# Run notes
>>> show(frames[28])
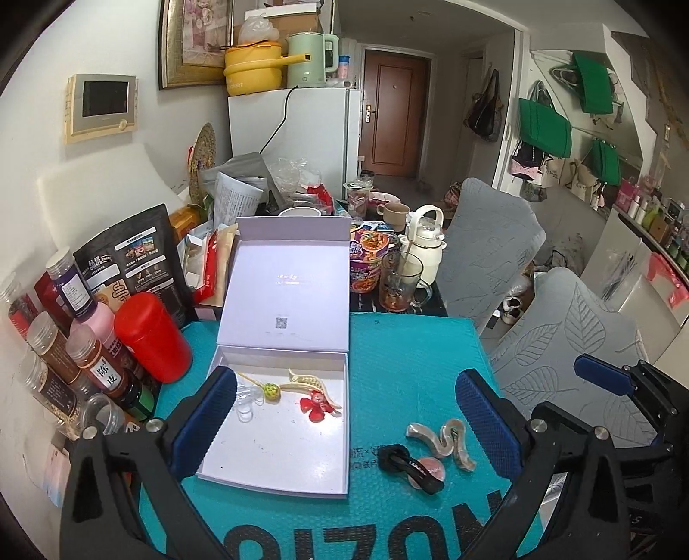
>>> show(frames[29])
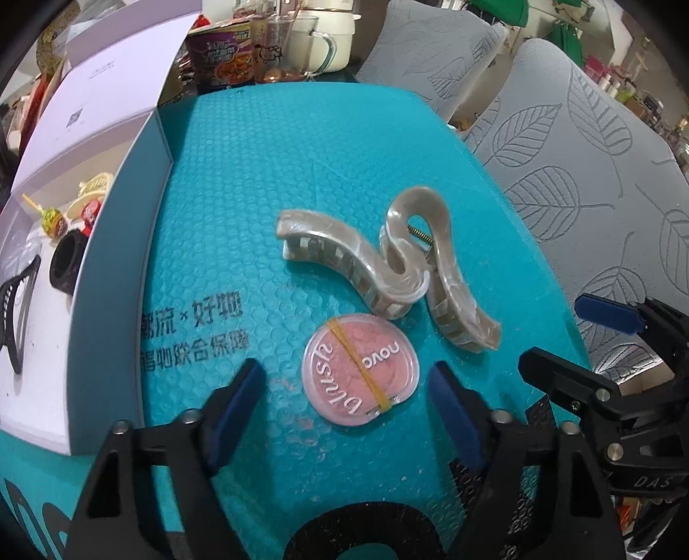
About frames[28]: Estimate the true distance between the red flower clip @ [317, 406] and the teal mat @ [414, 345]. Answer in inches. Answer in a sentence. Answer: The actual distance between the red flower clip @ [317, 406] and the teal mat @ [414, 345] is close to 8.4 inches.
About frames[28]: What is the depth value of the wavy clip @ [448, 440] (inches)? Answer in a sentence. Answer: The wavy clip @ [448, 440] appears at a camera distance of 12.6 inches.
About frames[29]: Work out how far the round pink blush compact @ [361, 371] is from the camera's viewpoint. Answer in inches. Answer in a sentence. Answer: The round pink blush compact @ [361, 371] lies at roughly 4.5 inches from the camera.
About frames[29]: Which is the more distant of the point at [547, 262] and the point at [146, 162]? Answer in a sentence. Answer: Between the point at [547, 262] and the point at [146, 162], the object deeper in the scene is the point at [547, 262].
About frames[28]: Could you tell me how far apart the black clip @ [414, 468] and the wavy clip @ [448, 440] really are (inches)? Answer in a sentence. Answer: The real-world distance between the black clip @ [414, 468] and the wavy clip @ [448, 440] is approximately 2.7 inches.
